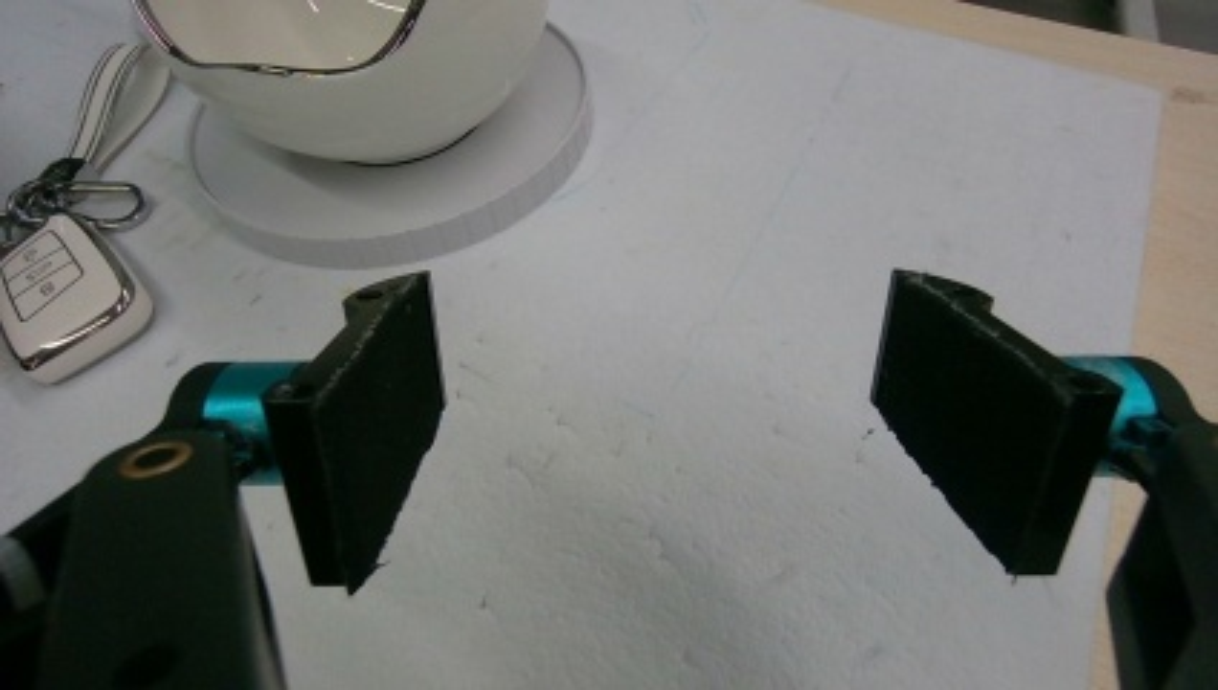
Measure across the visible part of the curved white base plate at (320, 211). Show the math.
Real size: about 14.9 cm
Edges: (216, 206), (591, 118)
Apparent size = sqrt((591 - 216)^2 + (206 - 118)^2) = 385 px
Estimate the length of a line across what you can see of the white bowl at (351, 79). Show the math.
Real size: about 10.4 cm
Edges: (185, 81), (518, 81)
Apparent size = 518 - 185 = 333 px
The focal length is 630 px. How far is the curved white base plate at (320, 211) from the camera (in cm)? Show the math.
Depth = focal length * real size / apparent size = 630 * 14.9 / 385 = 24.4 cm
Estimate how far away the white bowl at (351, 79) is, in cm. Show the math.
Depth = focal length * real size / apparent size = 630 * 10.4 / 333 = 19.7 cm
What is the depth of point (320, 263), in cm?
22.7
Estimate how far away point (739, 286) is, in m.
0.22
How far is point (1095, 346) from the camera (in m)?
0.20
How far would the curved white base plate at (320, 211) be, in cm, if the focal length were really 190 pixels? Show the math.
Depth = focal length * real size / apparent size = 190 * 14.9 / 385 = 7.4 cm
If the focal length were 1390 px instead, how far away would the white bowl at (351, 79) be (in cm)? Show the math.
Depth = focal length * real size / apparent size = 1390 * 10.4 / 333 = 43.4 cm
